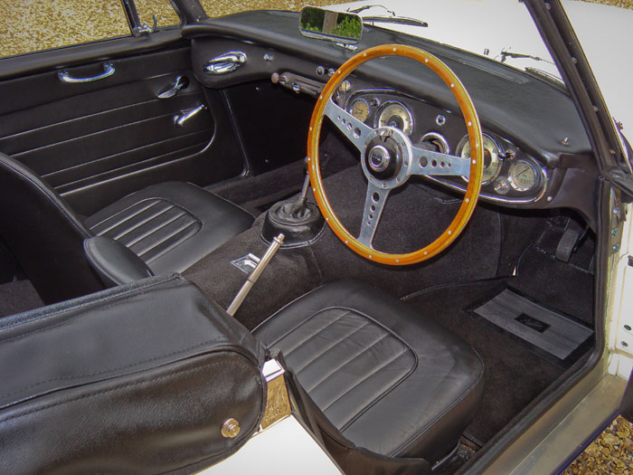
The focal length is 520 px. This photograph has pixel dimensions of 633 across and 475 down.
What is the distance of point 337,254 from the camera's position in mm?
1862

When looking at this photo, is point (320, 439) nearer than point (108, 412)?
No

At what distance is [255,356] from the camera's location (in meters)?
0.60

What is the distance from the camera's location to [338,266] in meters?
1.87

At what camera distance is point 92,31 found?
5266mm

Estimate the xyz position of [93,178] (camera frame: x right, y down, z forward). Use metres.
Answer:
(-0.94, -0.25, 2.21)

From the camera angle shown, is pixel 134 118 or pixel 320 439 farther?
pixel 134 118

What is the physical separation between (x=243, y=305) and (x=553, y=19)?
1188 mm

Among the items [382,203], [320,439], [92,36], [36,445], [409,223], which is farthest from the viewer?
[92,36]

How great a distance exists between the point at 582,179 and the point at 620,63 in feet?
1.35

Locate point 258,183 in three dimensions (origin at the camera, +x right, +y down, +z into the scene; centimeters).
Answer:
(-30, -27, 266)

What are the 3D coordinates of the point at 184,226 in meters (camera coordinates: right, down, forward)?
(-0.48, -0.04, 1.92)

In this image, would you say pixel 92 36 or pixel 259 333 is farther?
pixel 92 36

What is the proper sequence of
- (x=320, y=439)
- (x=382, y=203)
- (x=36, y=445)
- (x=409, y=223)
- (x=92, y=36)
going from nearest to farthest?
(x=36, y=445), (x=320, y=439), (x=382, y=203), (x=409, y=223), (x=92, y=36)

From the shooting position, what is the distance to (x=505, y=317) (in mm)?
2023

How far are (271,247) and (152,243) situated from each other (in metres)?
0.50

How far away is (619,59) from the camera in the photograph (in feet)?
4.62

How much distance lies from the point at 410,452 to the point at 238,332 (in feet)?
2.49

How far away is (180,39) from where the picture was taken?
223 centimetres

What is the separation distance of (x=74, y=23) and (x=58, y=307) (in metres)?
5.90

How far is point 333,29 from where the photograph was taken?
152cm

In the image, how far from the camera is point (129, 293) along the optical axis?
63cm

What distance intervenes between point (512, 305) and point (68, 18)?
18.3ft
